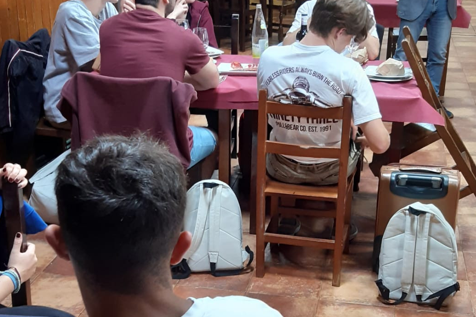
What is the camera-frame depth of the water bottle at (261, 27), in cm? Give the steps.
Edges: (259, 3), (259, 58)
Actual size across the line of sight ≈ 29.4 cm
Size in pixels = 58 − 3 = 55 px
Focal length ≈ 710 px
Depth = focal length × actual size ÷ size in pixels = 710 × 29.4 ÷ 55 = 379.5 cm
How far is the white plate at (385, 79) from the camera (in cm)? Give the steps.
Edges: (365, 73), (412, 76)
Actual size across the line of sight ≈ 22.4 cm
Size in pixels = √((412 − 365)² + (76 − 73)²) = 47 px
Depth = focal length × actual size ÷ size in pixels = 710 × 22.4 ÷ 47 = 338.4 cm
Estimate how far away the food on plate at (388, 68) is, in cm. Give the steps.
Edges: (377, 68), (404, 68)
Actual size across the line of sight ≈ 12.8 cm
Size in pixels = 404 − 377 = 27 px
Depth = focal length × actual size ÷ size in pixels = 710 × 12.8 ÷ 27 = 336.6 cm
